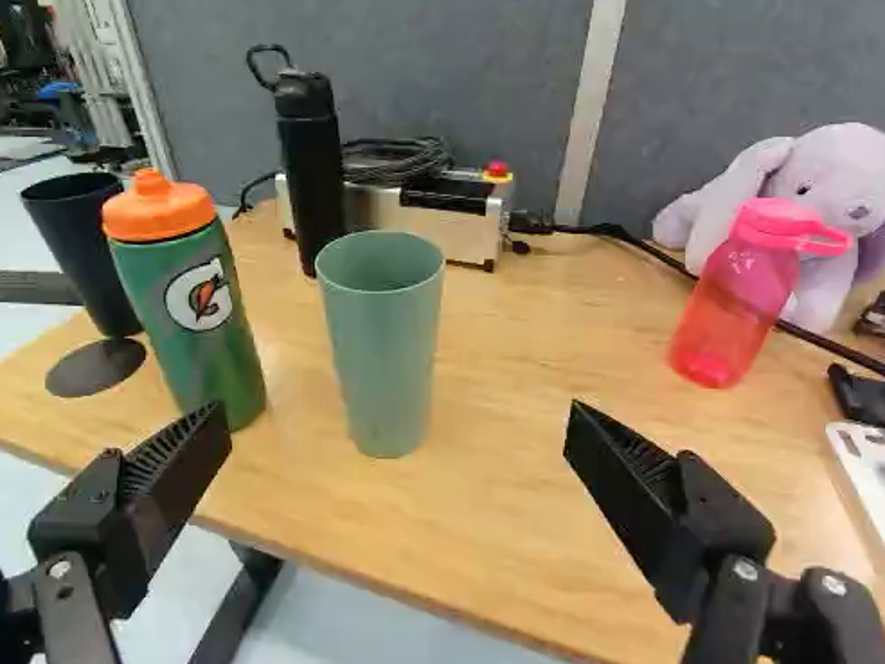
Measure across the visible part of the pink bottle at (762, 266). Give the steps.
Actual span: about 17.0 cm
Opposite edges: (676, 371), (809, 210)
Span in pixels = sqrt((809 - 676)^2 + (371 - 210)^2) = 209 px
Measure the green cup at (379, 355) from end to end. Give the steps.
Actual span: about 17.4 cm
Opposite edges: (379, 231), (379, 456)
Span in pixels = 456 - 231 = 225 px
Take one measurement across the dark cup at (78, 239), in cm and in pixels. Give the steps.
Actual span: about 14.1 cm
Opposite edges: (69, 174), (88, 312)
Span in pixels = sqrt((88 - 69)^2 + (312 - 174)^2) = 139 px
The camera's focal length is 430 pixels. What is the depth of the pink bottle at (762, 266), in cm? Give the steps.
Depth = focal length * actual span / span in pixels = 430 * 17.0 / 209 = 35.0 cm
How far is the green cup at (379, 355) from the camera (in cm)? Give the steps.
Depth = focal length * actual span / span in pixels = 430 * 17.4 / 225 = 33.3 cm
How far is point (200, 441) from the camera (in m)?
0.16
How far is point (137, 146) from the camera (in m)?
3.13
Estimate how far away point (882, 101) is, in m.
0.53
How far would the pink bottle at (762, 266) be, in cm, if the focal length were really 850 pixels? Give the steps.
Depth = focal length * actual span / span in pixels = 850 * 17.0 / 209 = 69.1 cm
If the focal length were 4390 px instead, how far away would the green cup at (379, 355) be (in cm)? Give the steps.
Depth = focal length * actual span / span in pixels = 4390 * 17.4 / 225 = 339.5 cm
